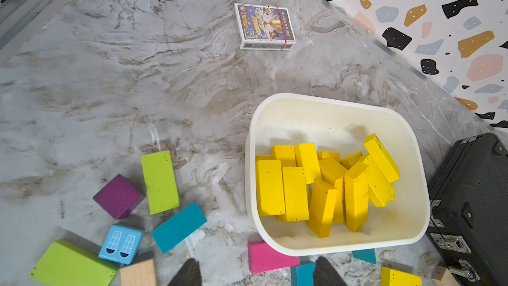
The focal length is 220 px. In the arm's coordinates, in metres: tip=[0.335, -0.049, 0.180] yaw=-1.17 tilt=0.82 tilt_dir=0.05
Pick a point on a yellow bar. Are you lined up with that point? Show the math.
Yellow bar: pixel (294, 185)
Spot straight below the gripper: (208, 236)
Offset right in the image ≈ 0.092 m
Offset up in the image ≈ 0.052 m
Image right, in the arm's axes = (cos(yaw), sin(yaw)) = (cos(-1.17), sin(-1.17)) = (0.390, -0.921)
Image up, in the arm's axes = (-sin(yaw), cos(yaw)) = (0.921, 0.390)
Move = offset right · image right + offset up · image up = 0.092 · (0.390, -0.921) + 0.052 · (0.921, 0.390) = (0.084, -0.064) m
Target = tip + move = (0.335, -0.049) + (0.084, -0.064) = (0.419, -0.113) m
Distance to move = √(0.084² + (-0.064)²) = 0.106 m
Lined up (within 0.02 m)? 0.106 ≥ 0.02, so no
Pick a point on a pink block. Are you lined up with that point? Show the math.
Pink block: pixel (267, 259)
Spot straight below the gripper: (208, 236)
Offset right in the image ≈ 0.066 m
Offset up in the image ≈ -0.024 m
Image right, in the arm's axes = (cos(yaw), sin(yaw)) = (cos(-1.17), sin(-1.17)) = (0.390, -0.921)
Image up, in the arm's axes = (-sin(yaw), cos(yaw)) = (0.921, 0.390)
Move = offset right · image right + offset up · image up = 0.066 · (0.390, -0.921) + (-0.024) · (0.921, 0.390) = (0.004, -0.070) m
Target = tip + move = (0.335, -0.049) + (0.004, -0.070) = (0.339, -0.119) m
Distance to move = √(0.004² + (-0.070)²) = 0.070 m
Lined up (within 0.02 m)? 0.070 ≥ 0.02, so no
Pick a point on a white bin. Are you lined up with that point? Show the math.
White bin: pixel (292, 118)
Spot straight below the gripper: (208, 236)
Offset right in the image ≈ 0.101 m
Offset up in the image ≈ 0.139 m
Image right, in the arm's axes = (cos(yaw), sin(yaw)) = (cos(-1.17), sin(-1.17)) = (0.390, -0.921)
Image up, in the arm's axes = (-sin(yaw), cos(yaw)) = (0.921, 0.390)
Move = offset right · image right + offset up · image up = 0.101 · (0.390, -0.921) + 0.139 · (0.921, 0.390) = (0.167, -0.039) m
Target = tip + move = (0.335, -0.049) + (0.167, -0.039) = (0.502, -0.088) m
Distance to move = √(0.167² + (-0.039)²) = 0.171 m
Lined up (within 0.02 m)? 0.171 ≥ 0.02, so no
